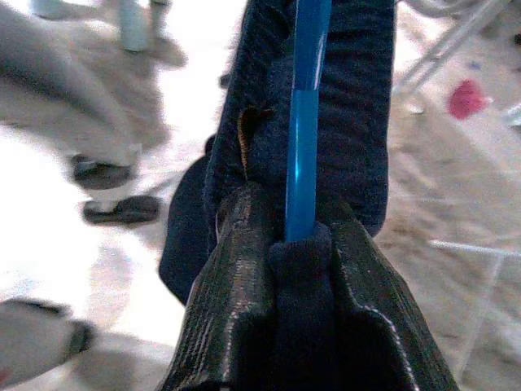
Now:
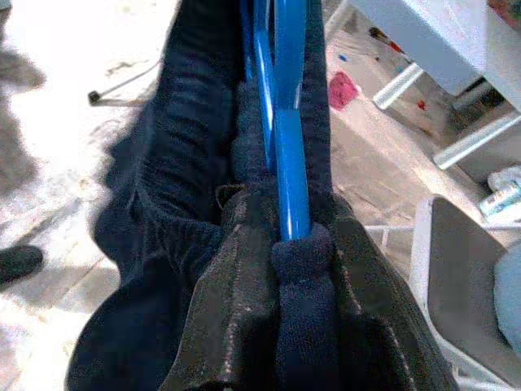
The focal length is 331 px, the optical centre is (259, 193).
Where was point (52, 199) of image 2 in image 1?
[178, 163]
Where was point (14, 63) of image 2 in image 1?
[167, 47]
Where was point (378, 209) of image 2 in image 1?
[490, 234]
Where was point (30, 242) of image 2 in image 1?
[157, 194]
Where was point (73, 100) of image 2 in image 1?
[206, 81]
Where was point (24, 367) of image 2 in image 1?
[139, 294]
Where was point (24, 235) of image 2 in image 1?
[154, 187]
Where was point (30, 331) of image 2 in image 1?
[146, 266]
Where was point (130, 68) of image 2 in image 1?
hidden
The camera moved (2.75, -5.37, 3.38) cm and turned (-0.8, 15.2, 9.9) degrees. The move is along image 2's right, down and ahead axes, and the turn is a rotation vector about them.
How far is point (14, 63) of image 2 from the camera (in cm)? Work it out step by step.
Match in image 1: (167, 47)
Lens distortion: small
Corrected for the turn = (167, 47) rotated by (0.8, -15.2, -9.9) degrees = (32, 50)
Parallax in x = 32 - 14 = 18 px
Pixels from centre = 32 - 259 = -227 px
Depth = (focal length · move right - pixels from centre · move ahead) / parallax = (331 · 2.75 - (-227) · 3.38) / 18 = (910.25 - (-767.26)) / 18 = 1677.51 / 18 = 93.2 cm
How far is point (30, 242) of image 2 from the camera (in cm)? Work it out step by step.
Match in image 1: (157, 194)
Lens distortion: small
Corrected for the turn = (157, 194) rotated by (0.8, -15.2, -9.9) degrees = (52, 217)
Parallax in y = 217 - 242 = -25 px
Pixels from centre = 217 - 193 = 24 px
Depth = (focal length · move down - pixels from centre · move ahead) / parallax = (331 · (-5.37) - 24 · 3.38) / (-25) = (-1777.47 - 81.12) / (-25) = -1858.59 / (-25) = 74.3 cm
